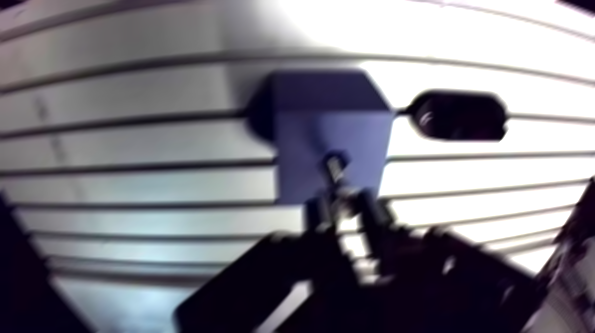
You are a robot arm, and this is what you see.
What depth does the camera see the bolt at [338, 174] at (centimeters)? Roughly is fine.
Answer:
Roughly 19 cm.
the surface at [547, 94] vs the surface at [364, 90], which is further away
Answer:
The surface at [547, 94].
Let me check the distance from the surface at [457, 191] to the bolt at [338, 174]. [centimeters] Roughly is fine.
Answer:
Roughly 23 cm.
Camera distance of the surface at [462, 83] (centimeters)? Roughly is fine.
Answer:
Roughly 26 cm.
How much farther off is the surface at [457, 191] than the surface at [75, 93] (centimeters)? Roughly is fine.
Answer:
Roughly 10 cm.
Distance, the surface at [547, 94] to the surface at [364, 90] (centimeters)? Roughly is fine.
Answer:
Roughly 22 cm.
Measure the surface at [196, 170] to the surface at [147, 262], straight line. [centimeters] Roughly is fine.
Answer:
Roughly 17 cm.
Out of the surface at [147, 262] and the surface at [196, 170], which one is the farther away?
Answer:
The surface at [147, 262].
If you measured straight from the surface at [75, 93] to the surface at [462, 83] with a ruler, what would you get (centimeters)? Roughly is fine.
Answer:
Roughly 34 cm.
